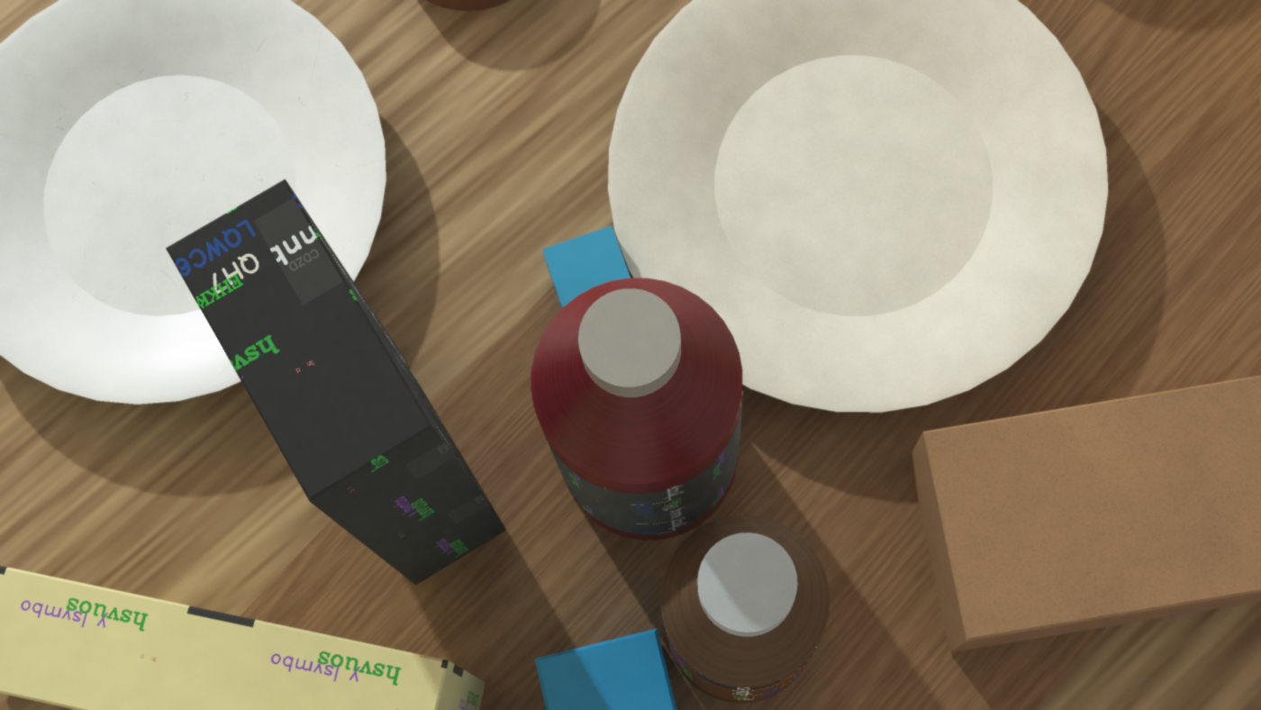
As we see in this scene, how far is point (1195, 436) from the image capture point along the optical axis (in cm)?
62.7

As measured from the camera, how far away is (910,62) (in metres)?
0.714

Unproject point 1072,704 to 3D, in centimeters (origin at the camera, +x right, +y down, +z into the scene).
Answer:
(16.3, 12.9, 65.3)

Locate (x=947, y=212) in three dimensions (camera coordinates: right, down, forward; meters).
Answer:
(0.124, -0.056, 0.698)

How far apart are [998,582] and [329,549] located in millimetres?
251

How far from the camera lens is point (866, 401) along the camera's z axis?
2.181 ft

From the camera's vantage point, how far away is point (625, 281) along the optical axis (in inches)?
22.62

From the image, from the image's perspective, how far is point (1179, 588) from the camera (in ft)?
2.014

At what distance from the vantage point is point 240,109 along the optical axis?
724mm

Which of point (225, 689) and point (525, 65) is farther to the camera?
point (525, 65)

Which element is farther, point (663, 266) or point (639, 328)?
point (663, 266)

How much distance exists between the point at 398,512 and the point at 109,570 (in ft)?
0.585

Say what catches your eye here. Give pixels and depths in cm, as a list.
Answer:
- bottle [640, 405]: 53.7 cm
- plate [155, 168]: 71.9 cm

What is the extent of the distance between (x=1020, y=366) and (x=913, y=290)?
5.0 centimetres

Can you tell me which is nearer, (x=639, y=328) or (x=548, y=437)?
(x=639, y=328)

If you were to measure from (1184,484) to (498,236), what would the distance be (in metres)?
0.278

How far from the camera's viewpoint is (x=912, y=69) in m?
0.713

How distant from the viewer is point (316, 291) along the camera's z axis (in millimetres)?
510
